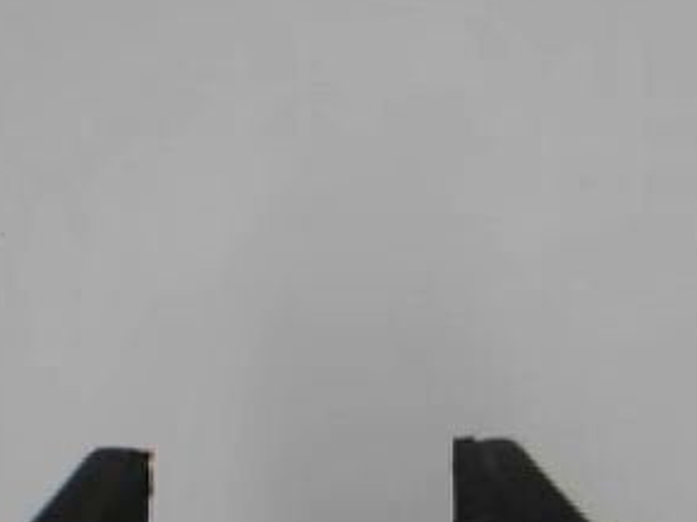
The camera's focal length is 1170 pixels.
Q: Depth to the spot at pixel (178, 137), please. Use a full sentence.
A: The camera sees the spot at pixel (178, 137) at a depth of 46.1cm.
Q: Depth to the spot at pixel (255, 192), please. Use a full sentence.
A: The camera sees the spot at pixel (255, 192) at a depth of 44.6cm.
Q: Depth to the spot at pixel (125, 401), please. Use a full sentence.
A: The camera sees the spot at pixel (125, 401) at a depth of 39.0cm.
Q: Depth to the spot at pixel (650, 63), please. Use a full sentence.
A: The camera sees the spot at pixel (650, 63) at a depth of 49.8cm.
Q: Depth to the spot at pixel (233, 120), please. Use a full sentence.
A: The camera sees the spot at pixel (233, 120) at a depth of 46.8cm.
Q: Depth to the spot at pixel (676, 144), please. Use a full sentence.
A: The camera sees the spot at pixel (676, 144) at a depth of 47.0cm.
